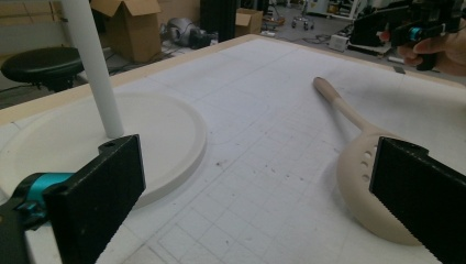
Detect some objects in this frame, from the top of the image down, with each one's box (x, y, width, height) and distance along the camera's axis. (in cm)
cardboard box: [91, 0, 71, 63], 196.8 cm
cardboard box: [235, 8, 28, 29], 253.2 cm
black round stool: [0, 47, 84, 45], 93.9 cm
beige slotted spoon: [313, 77, 108, 168], 22.3 cm

